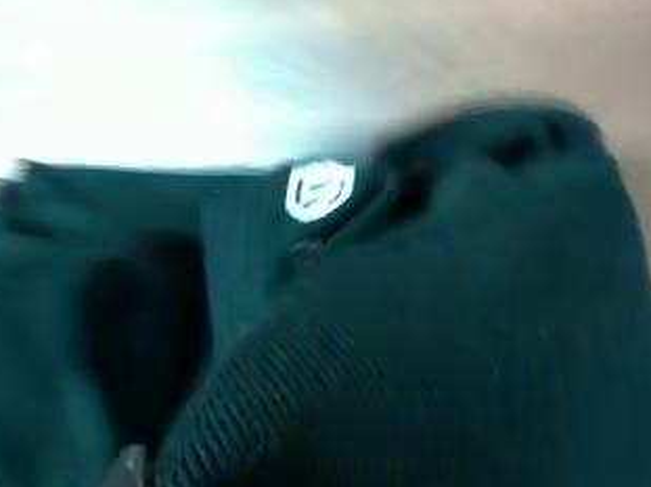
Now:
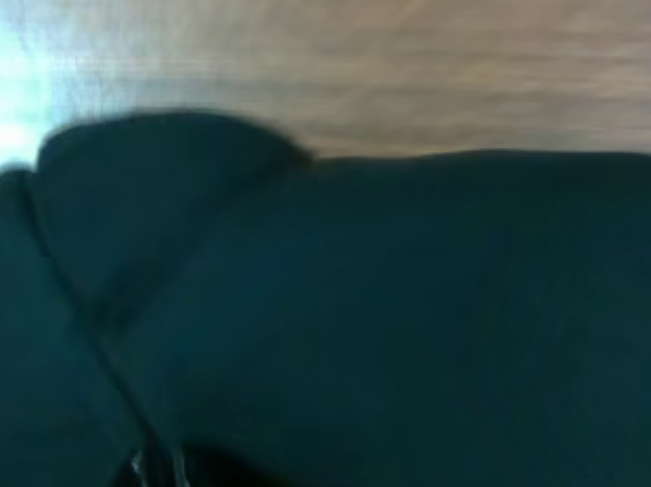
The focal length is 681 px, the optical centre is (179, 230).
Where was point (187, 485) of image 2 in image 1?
on the gripper
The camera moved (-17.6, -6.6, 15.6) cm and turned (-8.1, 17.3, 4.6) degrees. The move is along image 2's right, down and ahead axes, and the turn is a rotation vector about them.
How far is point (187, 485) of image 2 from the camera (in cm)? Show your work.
Match in image 1: it moves with the camera, so can't triangulate
Estimated depth ≈ 7.8 cm
